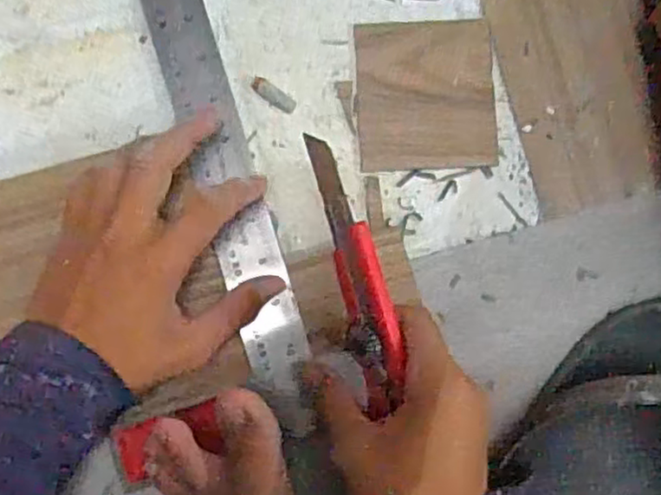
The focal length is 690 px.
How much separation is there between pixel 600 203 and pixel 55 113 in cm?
33.4

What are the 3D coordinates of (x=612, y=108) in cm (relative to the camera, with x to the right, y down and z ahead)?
(17.6, -8.7, 42.2)

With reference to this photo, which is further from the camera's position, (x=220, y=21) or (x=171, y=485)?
(x=220, y=21)

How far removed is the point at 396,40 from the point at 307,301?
167mm

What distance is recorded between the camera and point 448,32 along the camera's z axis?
1.363ft

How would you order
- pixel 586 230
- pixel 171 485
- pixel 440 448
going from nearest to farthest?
1. pixel 440 448
2. pixel 171 485
3. pixel 586 230

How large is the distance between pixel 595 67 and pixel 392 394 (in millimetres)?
249

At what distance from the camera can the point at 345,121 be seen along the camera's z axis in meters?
0.421

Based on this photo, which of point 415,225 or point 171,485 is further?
point 415,225

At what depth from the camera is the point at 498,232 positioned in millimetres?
420

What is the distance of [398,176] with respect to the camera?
1.376 ft

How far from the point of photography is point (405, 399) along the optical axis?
32.8cm

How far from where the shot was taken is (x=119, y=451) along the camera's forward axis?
392 mm

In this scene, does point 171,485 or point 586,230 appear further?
point 586,230

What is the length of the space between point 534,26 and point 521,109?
5.4 centimetres

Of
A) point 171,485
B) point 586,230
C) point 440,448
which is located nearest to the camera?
point 440,448

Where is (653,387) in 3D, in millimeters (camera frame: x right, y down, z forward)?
(183, 79, 380)

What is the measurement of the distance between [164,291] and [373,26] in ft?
0.661

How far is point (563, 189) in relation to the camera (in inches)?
16.51

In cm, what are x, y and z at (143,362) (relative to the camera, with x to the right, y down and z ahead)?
(-9.6, 5.9, 35.9)

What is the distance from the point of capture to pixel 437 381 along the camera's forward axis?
32.4 cm

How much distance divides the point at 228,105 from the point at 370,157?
9.1 cm

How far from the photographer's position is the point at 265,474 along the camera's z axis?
1.105 ft
